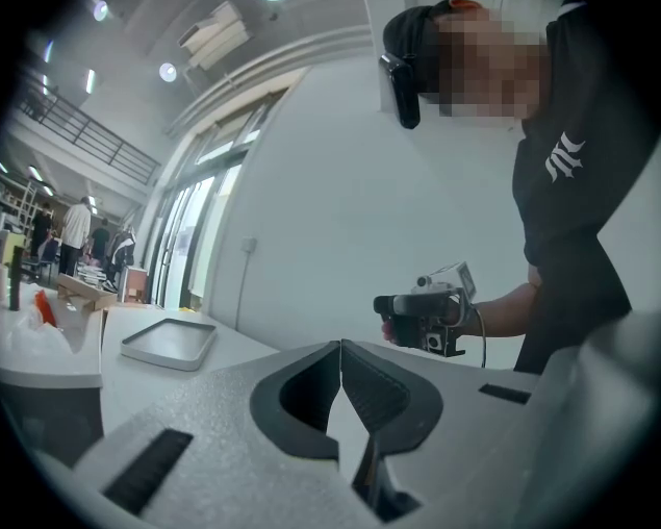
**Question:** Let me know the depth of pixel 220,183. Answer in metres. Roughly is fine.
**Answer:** 1.26 metres.

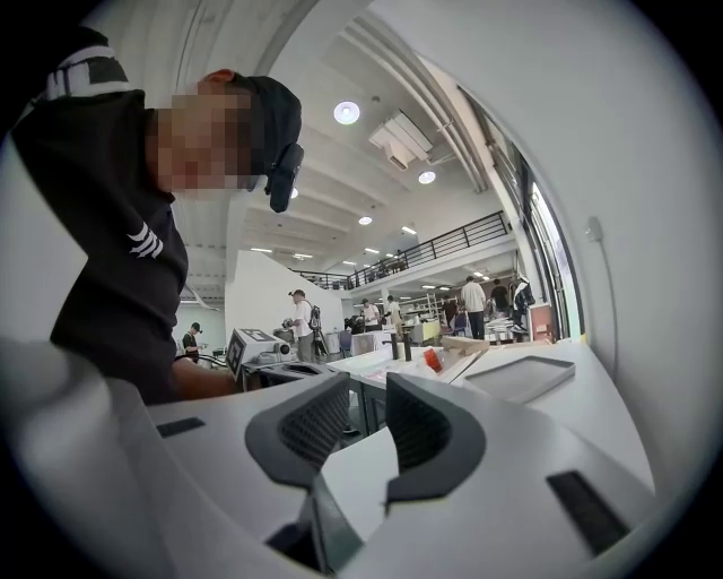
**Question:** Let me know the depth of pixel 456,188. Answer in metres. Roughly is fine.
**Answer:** 2.45 metres.

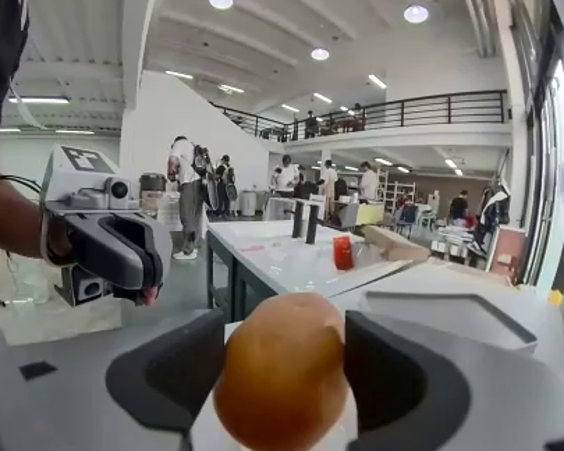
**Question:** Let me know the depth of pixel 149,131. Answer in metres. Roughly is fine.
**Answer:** 2.50 metres.

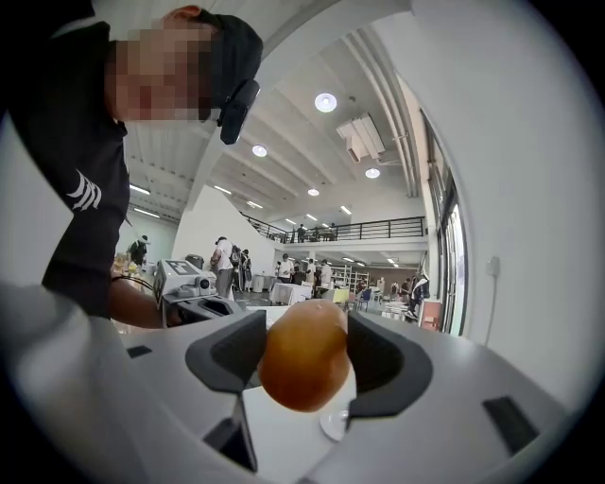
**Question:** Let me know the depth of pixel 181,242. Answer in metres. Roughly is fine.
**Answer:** 2.28 metres.

